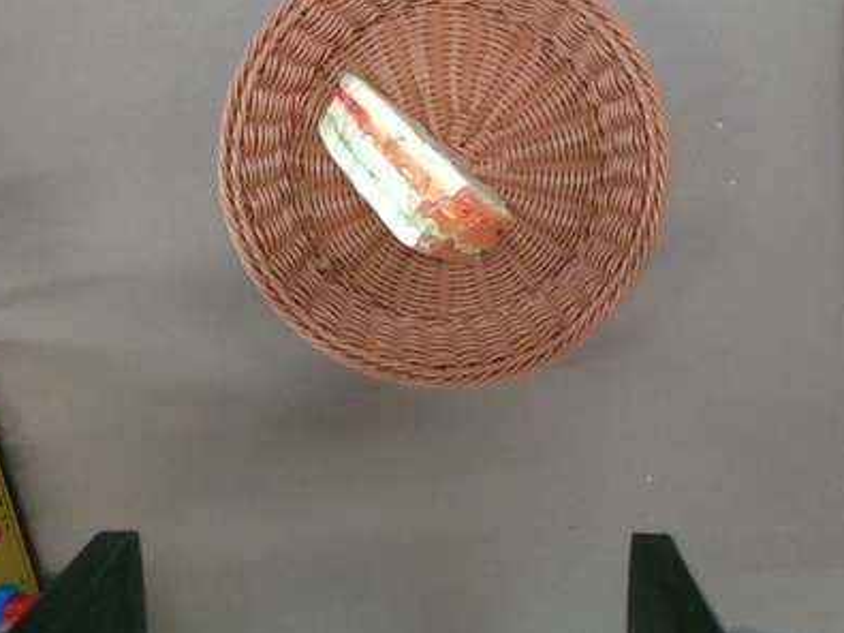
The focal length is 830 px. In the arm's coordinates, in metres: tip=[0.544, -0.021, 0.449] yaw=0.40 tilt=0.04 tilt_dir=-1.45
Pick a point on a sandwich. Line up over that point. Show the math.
Sandwich: at (411, 167)
Where the gripper would land: (441, 224)
Gap right in the picture ≈ -0.015 m
Gap up in the picture ≈ 0.050 m
Picture right, in the arm's axes = (cos(yaw), sin(yaw)) = (cos(0.40), sin(0.40)) = (0.921, 0.389)
Picture up, in the arm's axes = (-sin(yaw), cos(yaw)) = (-0.389, 0.921)
Move = gap right × picture right + gap up × picture up = -0.015 × (0.921, 0.389) + 0.050 × (-0.389, 0.921) = (-0.033, 0.040) m
Goal = tip + move = (0.544, -0.021) + (-0.033, 0.040) = (0.511, 0.019) m
Length of the move = √((-0.033)² + 0.040²) = 0.052 m
Lined up already (within 0.02 m)? 0.052 ≥ 0.02, so no
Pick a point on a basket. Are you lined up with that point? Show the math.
Basket: at (310, 259)
Where the gripper would land: (441, 224)
Gap right in the picture ≈ -0.092 m
Gap up in the picture ≈ -0.021 m
Picture right, in the arm's axes = (cos(yaw), sin(yaw)) = (cos(0.40), sin(0.40)) = (0.921, 0.389)
Picture up, in the arm's axes = (-sin(yaw), cos(yaw)) = (-0.389, 0.921)
Move = gap right × picture right + gap up × picture up = -0.092 × (0.921, 0.389) + (-0.021) × (-0.389, 0.921) = (-0.077, -0.055) m
Goal = tip + move = (0.544, -0.021) + (-0.077, -0.055) = (0.467, -0.076) m
Length of the move = √((-0.077)² + (-0.055)²) = 0.095 m
Lined up (within 0.02 m)? 0.095 ≥ 0.02, so no
